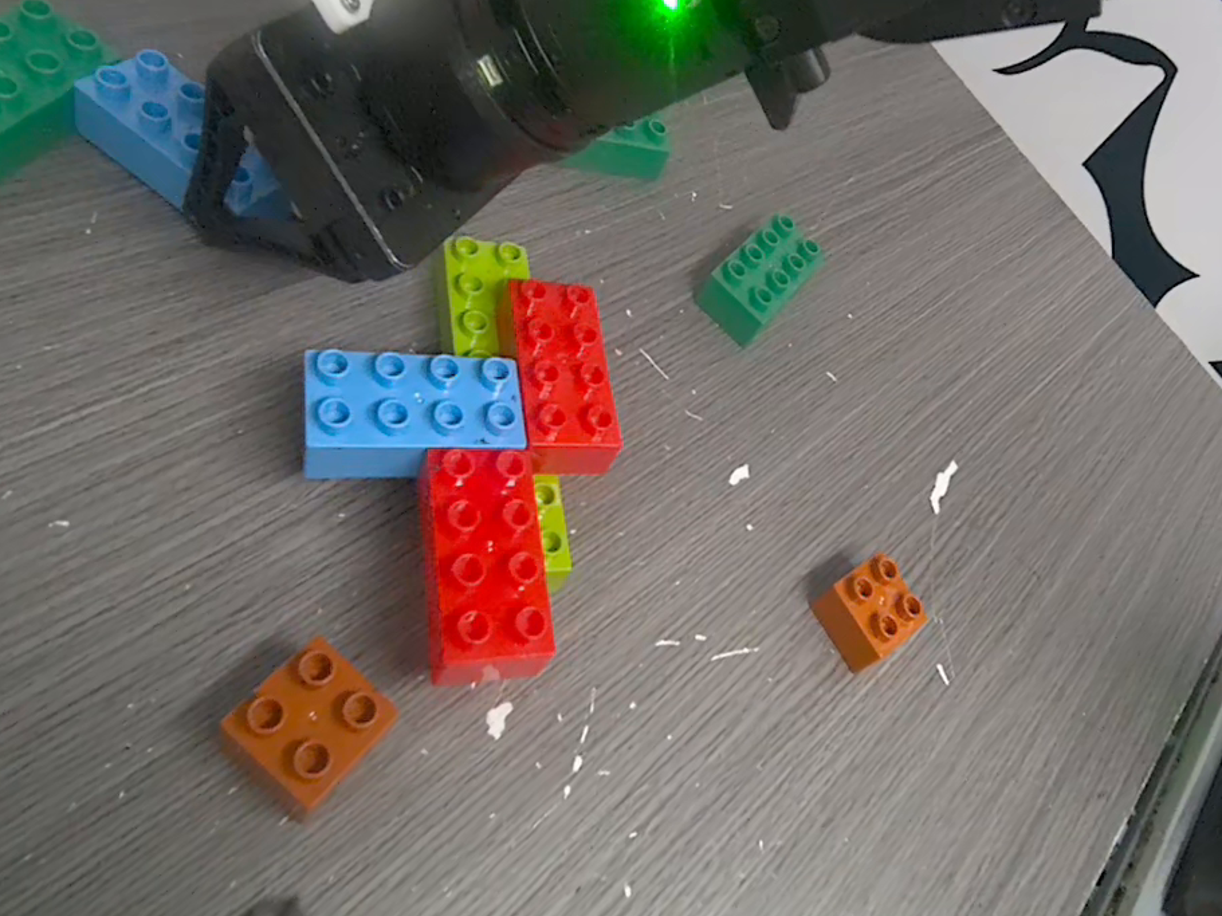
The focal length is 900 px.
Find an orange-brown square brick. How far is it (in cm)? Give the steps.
Position in the image: (318, 716)
Edge pixels: (263, 683), (352, 768)
Apparent size = √((352 - 263)² + (768 - 683)²) = 123 px
Real size ≈ 3.2 cm
Distance from the camera = focal length · real size / apparent size = 900 · 3.2 / 123 = 23.4 cm
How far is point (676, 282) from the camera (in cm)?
41.5
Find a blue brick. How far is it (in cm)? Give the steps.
Position in the image: (389, 403)
Edge pixels: (305, 414), (521, 414)
Apparent size = 521 - 305 = 216 px
Real size ≈ 6.3 cm
Distance from the camera = focal length · real size / apparent size = 900 · 6.3 / 216 = 26.2 cm
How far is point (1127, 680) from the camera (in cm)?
43.1
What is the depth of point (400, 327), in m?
0.33
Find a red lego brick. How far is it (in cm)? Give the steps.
Position in the image: (479, 487)
Edge pixels: (480, 452), (494, 678)
Apparent size = √((494 - 480)² + (678 - 452)²) = 226 px
Real size ≈ 6.6 cm
Distance from the camera = focal length · real size / apparent size = 900 · 6.6 / 226 = 26.3 cm
